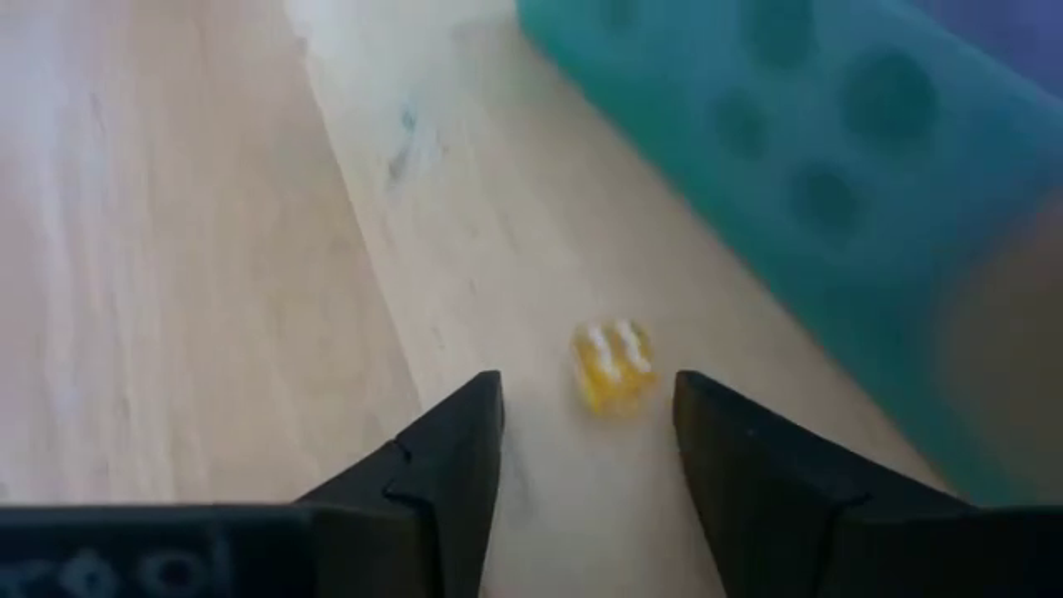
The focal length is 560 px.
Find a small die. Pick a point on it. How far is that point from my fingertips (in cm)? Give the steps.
Where the fingertips would meet: pixel (588, 405), depth ≈ 10.9 cm
Small die: pixel (610, 343), depth ≈ 12.3 cm
Forward = object depth - fingertip depth = 12.3 - 10.9 = 1.4 cm
Right of the fingertips ≈ 0.6 cm
Down from the fingertips ≈ -1.1 cm
Distance = √(forward² + right² + down²) = √(1.4² + 0.6² + (-1.1)²) = 1.9 cm
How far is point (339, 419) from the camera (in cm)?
11.9
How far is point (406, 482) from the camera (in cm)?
6.6
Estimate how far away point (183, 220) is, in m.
0.143
